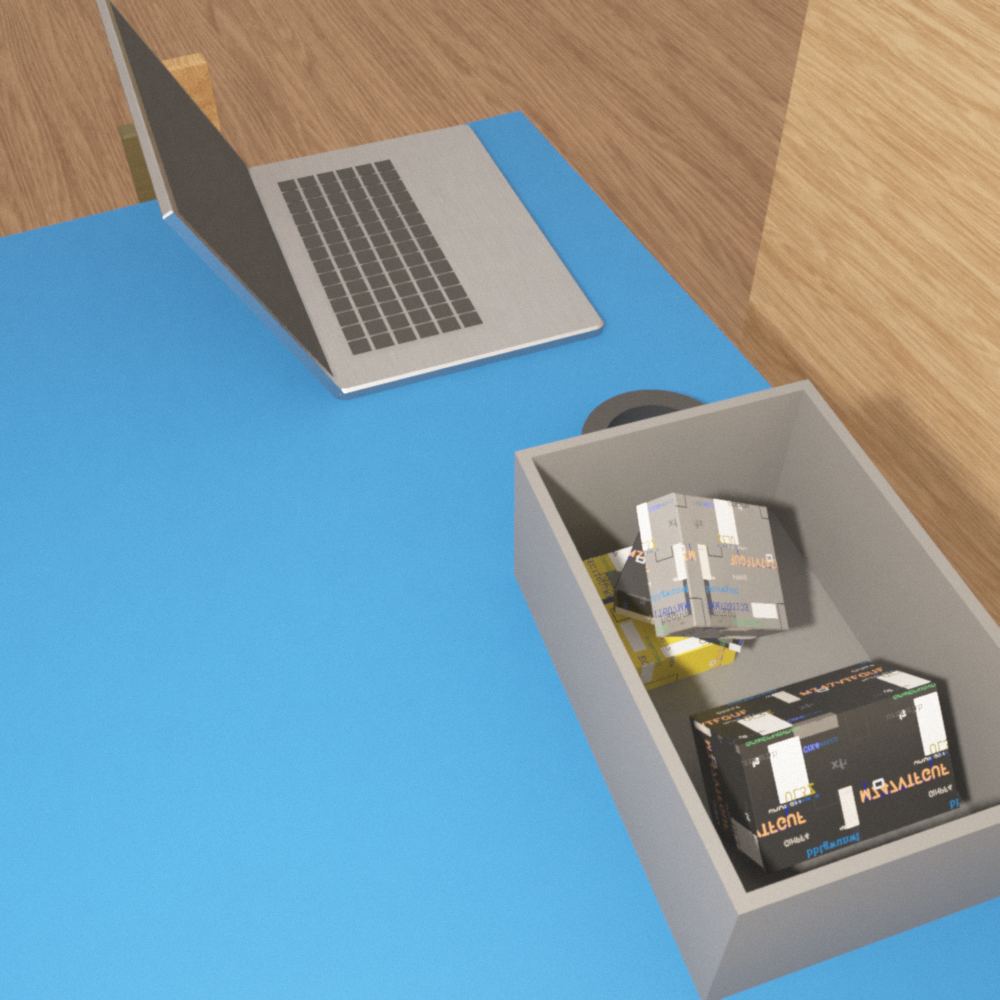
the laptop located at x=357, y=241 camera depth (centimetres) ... 101
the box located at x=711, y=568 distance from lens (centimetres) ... 62
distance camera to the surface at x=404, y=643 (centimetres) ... 74
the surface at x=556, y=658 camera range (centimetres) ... 72
